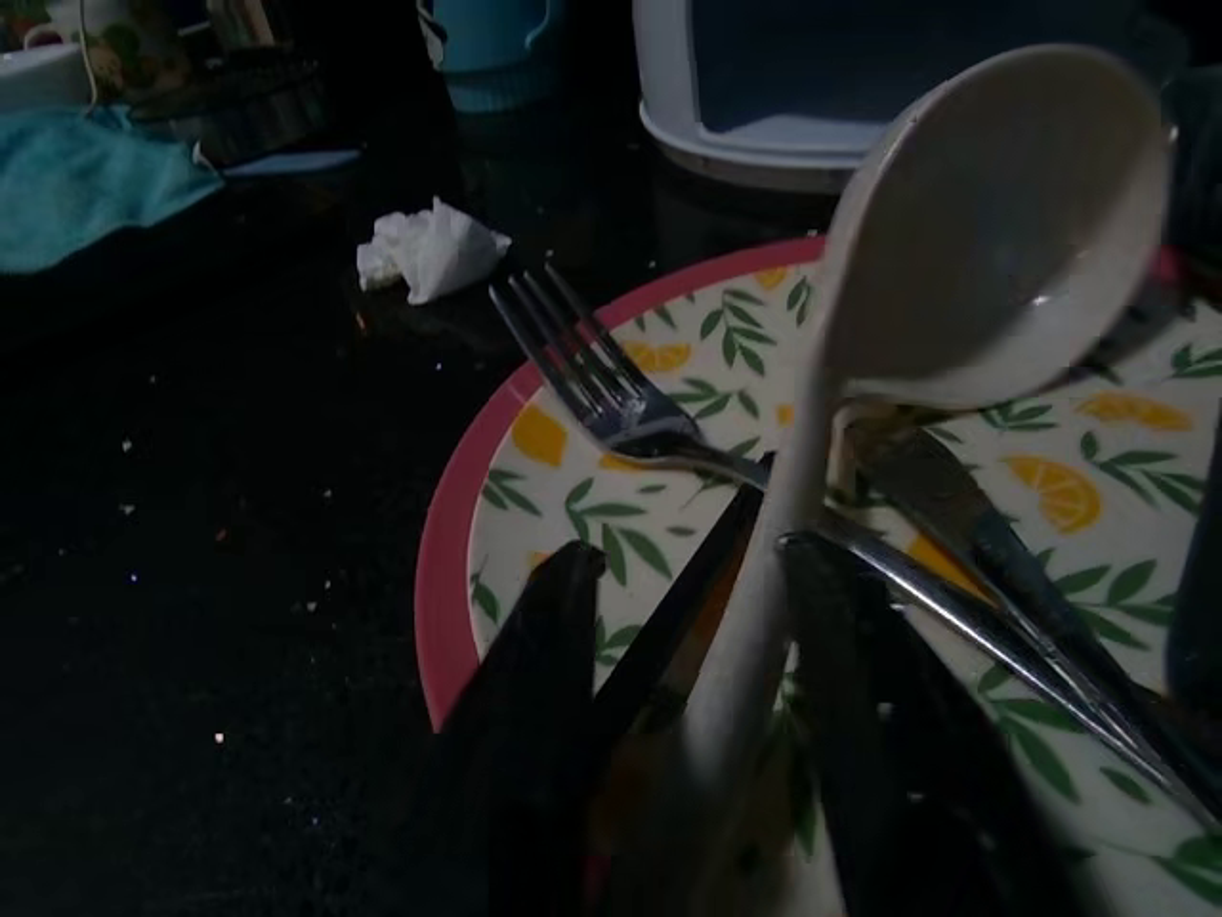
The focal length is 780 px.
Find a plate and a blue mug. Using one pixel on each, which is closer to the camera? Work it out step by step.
Plate: at (1093, 463), depth: about 16.1 cm
Blue mug: at (499, 65), depth: about 47.9 cm
Compare the depths: 16.1 < 47.9
Answer: plate
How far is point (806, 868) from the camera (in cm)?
11.1
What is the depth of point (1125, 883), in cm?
10.4
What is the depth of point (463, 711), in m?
0.078
